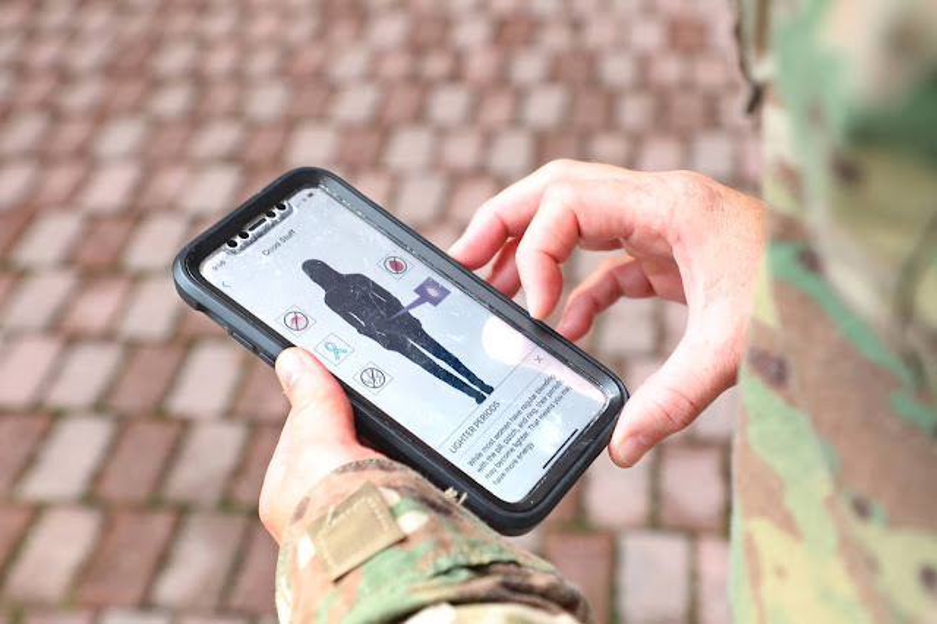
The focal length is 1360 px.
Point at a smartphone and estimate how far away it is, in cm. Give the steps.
Position in the image: (406, 344)
Edges: (226, 217), (586, 468)
Apparent size = √((586 − 226)² + (468 − 217)²) = 439 px
True size ≈ 14.2 cm
Distance from the camera = focal length × true size ÷ apparent size = 1360 × 14.2 ÷ 439 = 44.0 cm
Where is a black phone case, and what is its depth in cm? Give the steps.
Position in the image: (362, 405)
Edges: (217, 224), (581, 470)
Apparent size = √((581 − 217)² + (470 − 224)²) = 439 px
True size ≈ 13.8 cm
Distance from the camera = focal length × true size ÷ apparent size = 1360 × 13.8 ÷ 439 = 42.8 cm
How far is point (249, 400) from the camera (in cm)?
63.5
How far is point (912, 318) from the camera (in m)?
0.266
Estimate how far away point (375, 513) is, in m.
0.345
